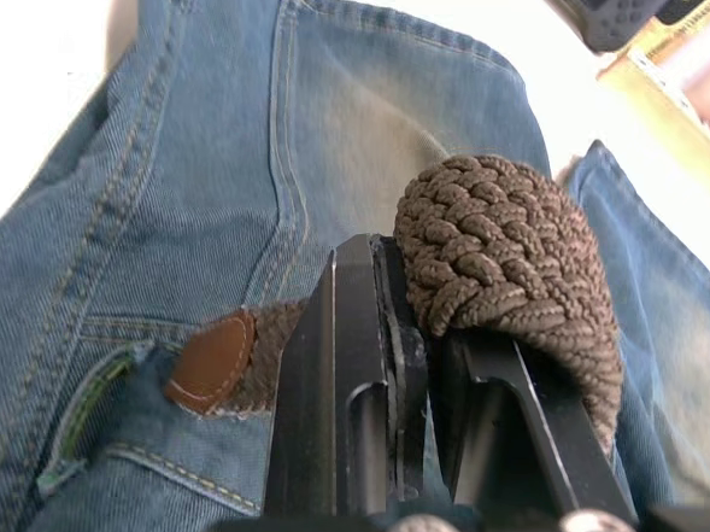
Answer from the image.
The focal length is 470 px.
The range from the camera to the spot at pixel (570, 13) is 509 millimetres.
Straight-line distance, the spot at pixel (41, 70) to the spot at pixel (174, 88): 53 millimetres.
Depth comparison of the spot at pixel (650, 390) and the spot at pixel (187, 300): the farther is the spot at pixel (650, 390).
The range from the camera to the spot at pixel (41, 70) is 189 millimetres.
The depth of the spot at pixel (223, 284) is 183 millimetres.
